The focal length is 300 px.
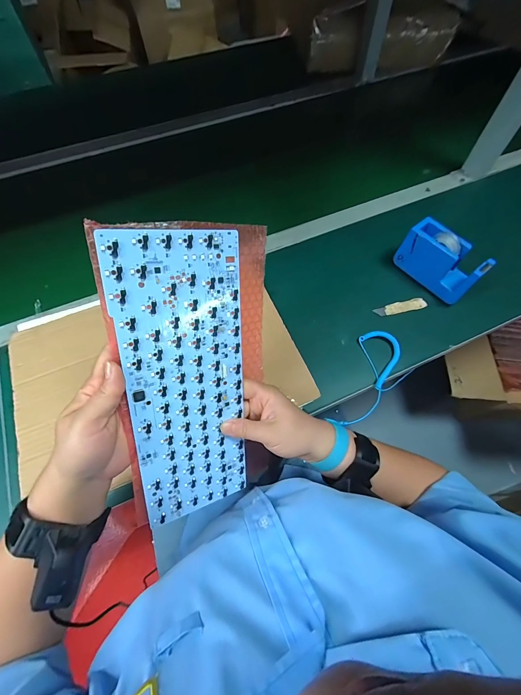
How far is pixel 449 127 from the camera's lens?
0.776m

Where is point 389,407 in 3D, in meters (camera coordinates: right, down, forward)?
(0.519, 0.242, 1.217)

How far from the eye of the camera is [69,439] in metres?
0.248

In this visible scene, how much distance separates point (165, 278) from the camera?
0.267 m

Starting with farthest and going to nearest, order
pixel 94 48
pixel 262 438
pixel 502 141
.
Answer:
pixel 94 48 > pixel 502 141 > pixel 262 438

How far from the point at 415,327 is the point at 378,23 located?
0.770m

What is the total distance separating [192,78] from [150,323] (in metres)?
1.388

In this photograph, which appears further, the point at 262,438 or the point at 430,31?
the point at 430,31

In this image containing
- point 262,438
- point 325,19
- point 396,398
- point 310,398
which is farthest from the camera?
point 396,398

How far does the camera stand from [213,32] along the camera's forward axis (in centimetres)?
178.3

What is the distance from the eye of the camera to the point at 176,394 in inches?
11.97

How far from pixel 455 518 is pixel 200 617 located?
0.219 meters

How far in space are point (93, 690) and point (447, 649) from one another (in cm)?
25.7

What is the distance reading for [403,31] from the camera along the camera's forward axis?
0.796 metres

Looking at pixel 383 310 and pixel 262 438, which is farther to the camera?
pixel 383 310

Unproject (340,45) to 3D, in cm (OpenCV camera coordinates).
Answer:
(21.0, -79.0, 79.3)

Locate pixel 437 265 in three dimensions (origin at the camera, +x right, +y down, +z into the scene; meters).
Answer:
(0.284, -0.131, 0.485)

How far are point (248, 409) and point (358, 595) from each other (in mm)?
198

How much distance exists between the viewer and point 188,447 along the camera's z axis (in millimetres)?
330

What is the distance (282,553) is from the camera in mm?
251

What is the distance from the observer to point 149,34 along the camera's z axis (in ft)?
5.705

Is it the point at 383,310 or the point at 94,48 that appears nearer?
the point at 383,310

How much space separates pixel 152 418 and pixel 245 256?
0.198 meters
